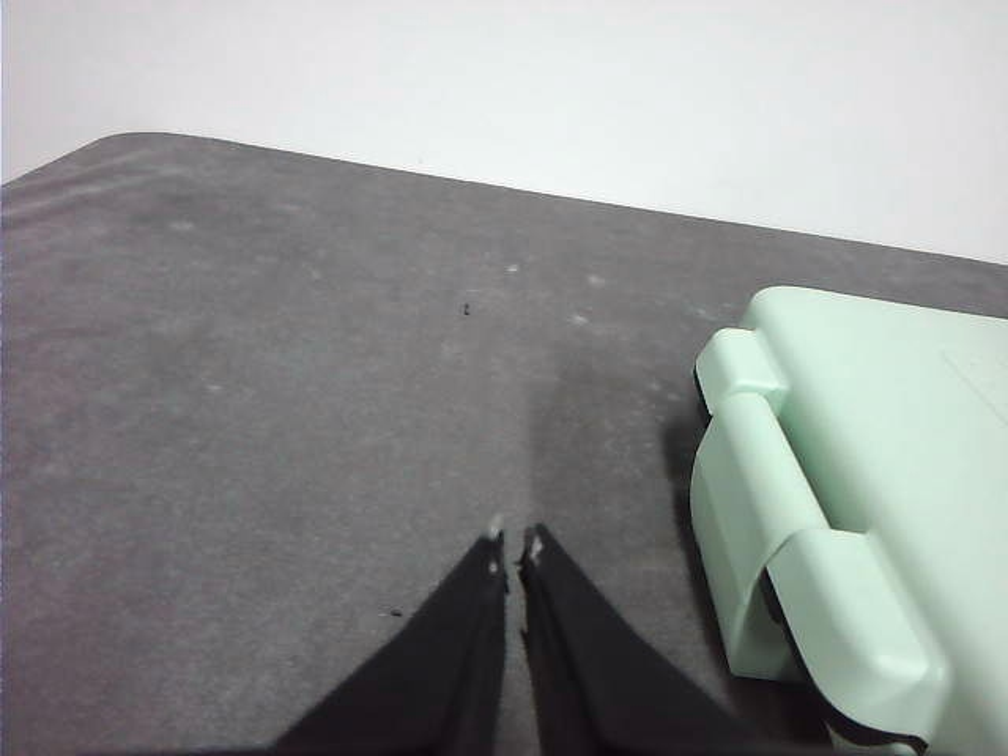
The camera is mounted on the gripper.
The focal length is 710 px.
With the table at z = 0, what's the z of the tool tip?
roughly 12.5 centimetres
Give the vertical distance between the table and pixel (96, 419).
roughly 0.0 centimetres
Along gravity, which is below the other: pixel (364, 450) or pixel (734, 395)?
pixel (364, 450)
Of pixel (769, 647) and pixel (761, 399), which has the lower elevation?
pixel (769, 647)
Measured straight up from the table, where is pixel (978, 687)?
roughly 8.7 centimetres
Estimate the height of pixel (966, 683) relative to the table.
roughly 8.5 centimetres
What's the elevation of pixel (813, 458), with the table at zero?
roughly 7.6 centimetres
